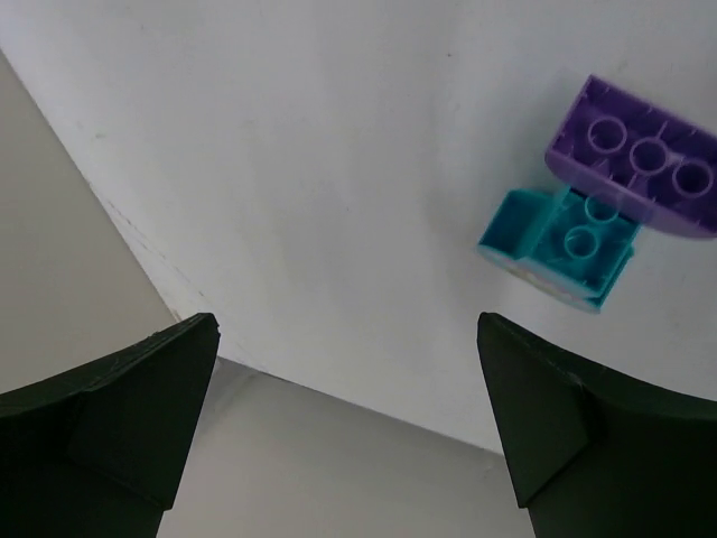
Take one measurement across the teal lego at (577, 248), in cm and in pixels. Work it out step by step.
Real size ~ 5.9 cm
Edge pixels: (502, 205), (620, 272)
Size in the image = sqrt((620 - 502)**2 + (272 - 205)**2) = 136 px
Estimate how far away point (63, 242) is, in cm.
41.8
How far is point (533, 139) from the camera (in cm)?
19.9
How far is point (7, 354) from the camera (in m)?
0.393
